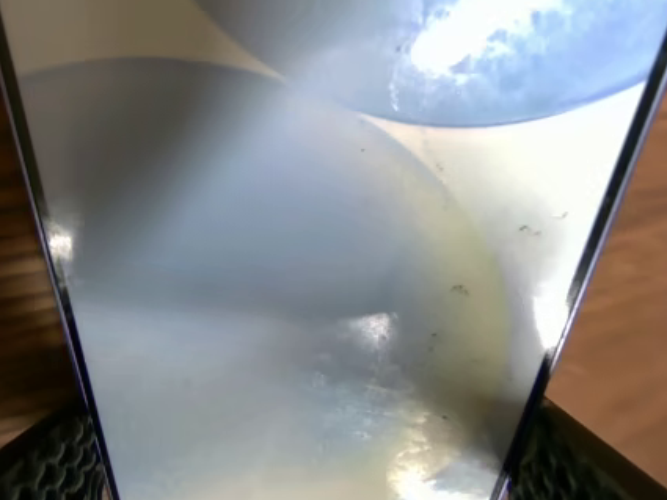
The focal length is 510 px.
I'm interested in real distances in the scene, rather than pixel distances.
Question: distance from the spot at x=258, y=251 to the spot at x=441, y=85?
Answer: Roughly 3.2 cm

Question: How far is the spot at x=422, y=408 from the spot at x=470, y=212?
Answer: Roughly 3.6 cm

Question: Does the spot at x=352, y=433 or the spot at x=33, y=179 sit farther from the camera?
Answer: The spot at x=352, y=433

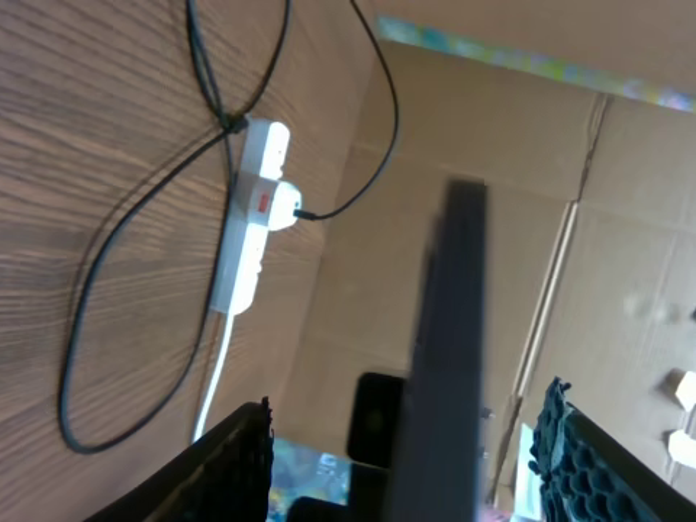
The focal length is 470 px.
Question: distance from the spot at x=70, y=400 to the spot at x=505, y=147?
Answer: Roughly 77.8 cm

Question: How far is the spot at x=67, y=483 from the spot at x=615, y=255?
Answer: Roughly 85.5 cm

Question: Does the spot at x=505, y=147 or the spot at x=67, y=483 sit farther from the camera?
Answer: The spot at x=505, y=147

